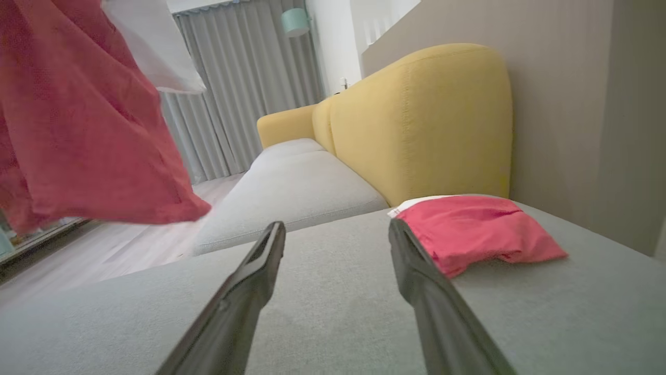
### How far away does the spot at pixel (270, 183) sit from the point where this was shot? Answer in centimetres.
About 97.4 centimetres

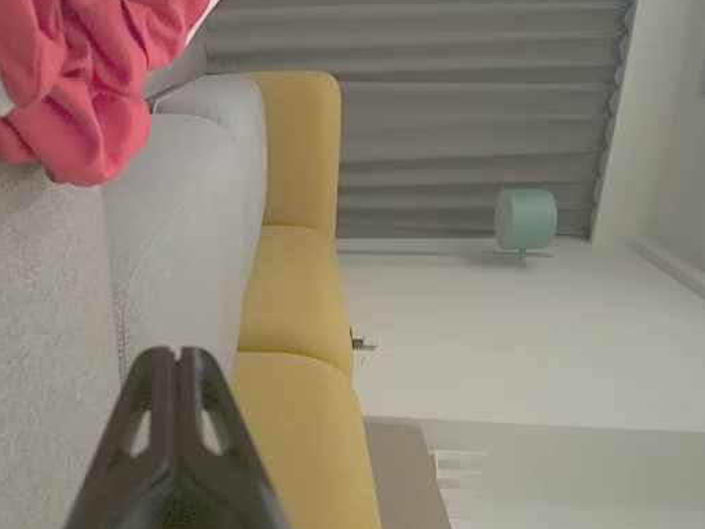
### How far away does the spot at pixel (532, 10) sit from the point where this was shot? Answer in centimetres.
About 369.1 centimetres

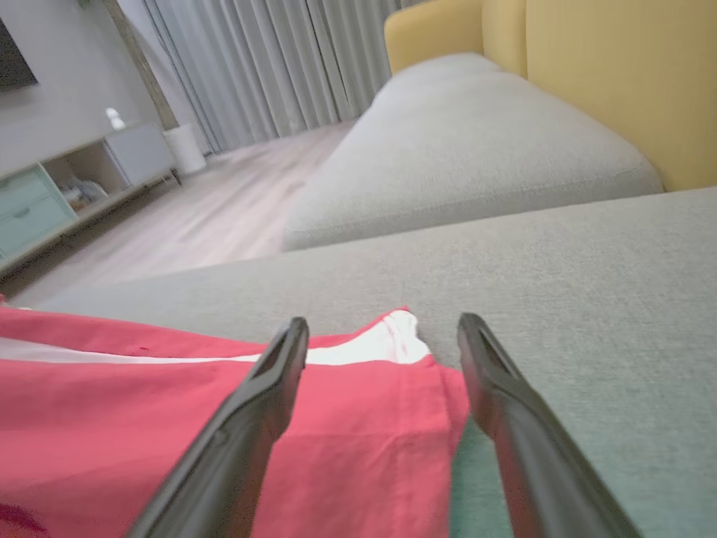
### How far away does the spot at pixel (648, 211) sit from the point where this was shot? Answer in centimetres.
About 28.2 centimetres

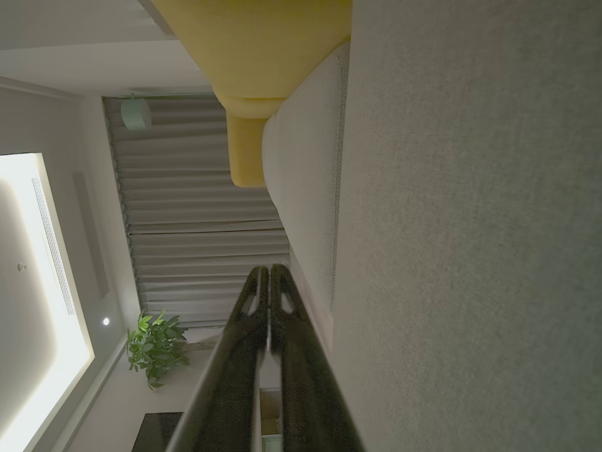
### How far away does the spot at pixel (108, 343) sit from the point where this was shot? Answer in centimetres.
About 336.2 centimetres

